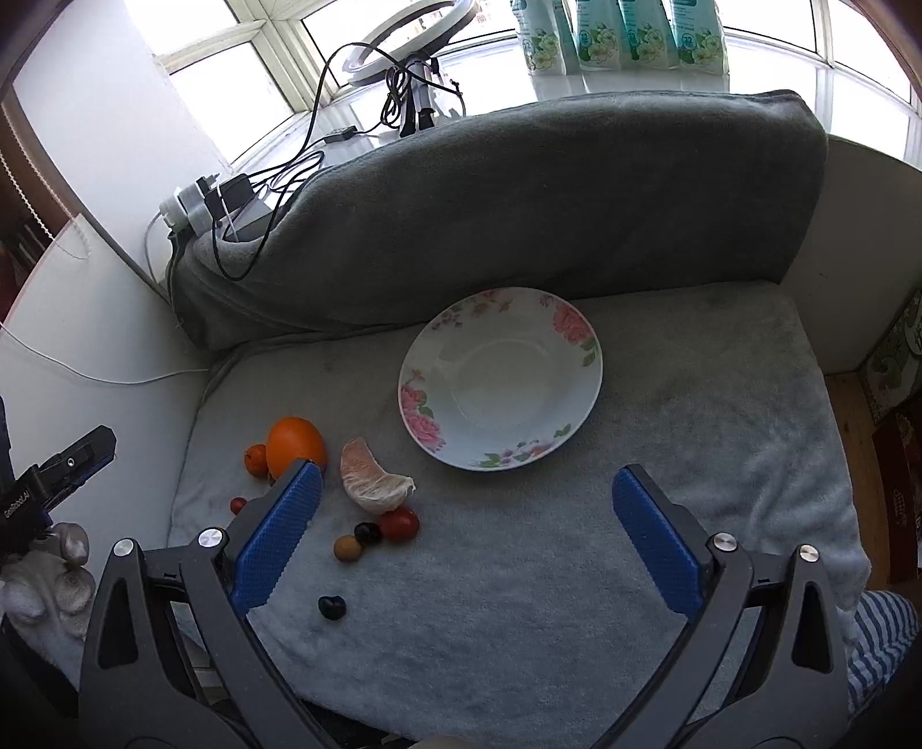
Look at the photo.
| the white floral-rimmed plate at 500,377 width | 18 centimeters |
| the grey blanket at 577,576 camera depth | 21 centimeters |
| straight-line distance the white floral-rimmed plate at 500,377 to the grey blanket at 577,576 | 18 centimeters |
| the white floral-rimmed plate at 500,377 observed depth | 32 centimeters |
